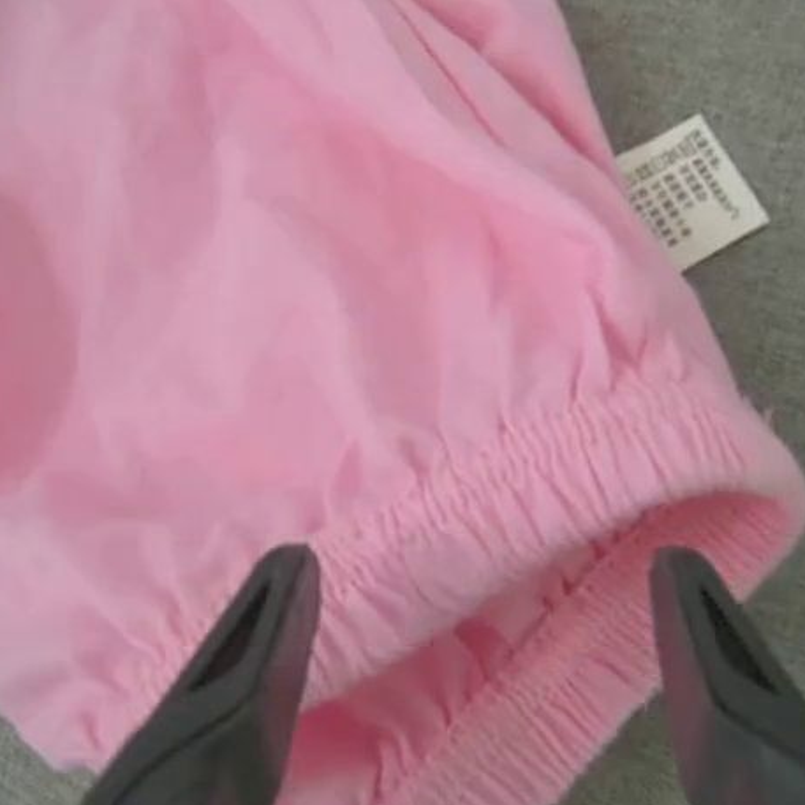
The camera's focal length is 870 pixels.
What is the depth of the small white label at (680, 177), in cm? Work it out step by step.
Actual span ≈ 2.5 cm
Opposite edges: (656, 137), (724, 248)
Span in pixels = √((724 - 656)² + (248 - 137)²) = 130 px
Distance from the camera = focal length · actual span / span in pixels = 870 · 2.5 / 130 = 16.7 cm
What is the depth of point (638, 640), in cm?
13.1
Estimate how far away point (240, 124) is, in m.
0.175
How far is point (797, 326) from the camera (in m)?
0.153
